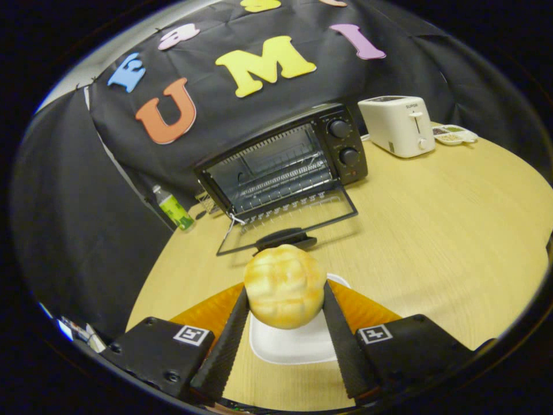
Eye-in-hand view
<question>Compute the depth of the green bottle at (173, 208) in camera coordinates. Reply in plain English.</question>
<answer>From the viewpoint of this photo, the green bottle at (173, 208) is 54.8 cm away.</answer>
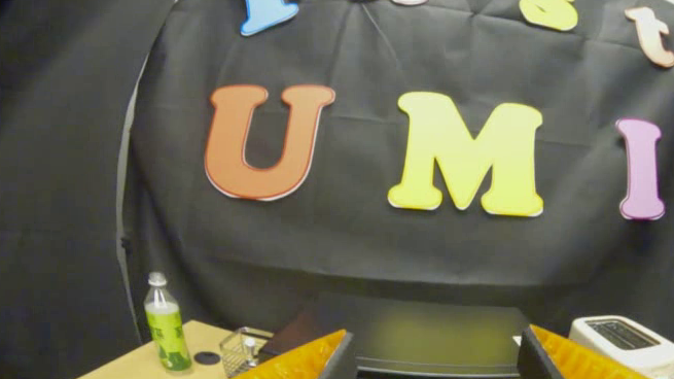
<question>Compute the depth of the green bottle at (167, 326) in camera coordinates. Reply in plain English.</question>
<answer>From the viewpoint of this photo, the green bottle at (167, 326) is 44.8 cm away.</answer>
